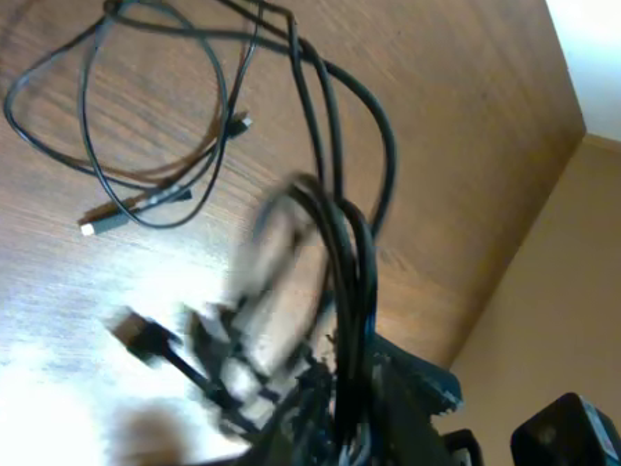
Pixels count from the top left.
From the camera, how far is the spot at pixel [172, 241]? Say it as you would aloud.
Fifteen inches.
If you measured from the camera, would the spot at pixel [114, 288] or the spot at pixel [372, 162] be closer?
The spot at pixel [114, 288].
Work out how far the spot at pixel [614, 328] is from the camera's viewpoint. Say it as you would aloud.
Thirty inches.
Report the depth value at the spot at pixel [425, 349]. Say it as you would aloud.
Thirty-one inches.
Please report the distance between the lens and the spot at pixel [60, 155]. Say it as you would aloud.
Twelve inches.
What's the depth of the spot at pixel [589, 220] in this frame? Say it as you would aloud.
Thirty-three inches.
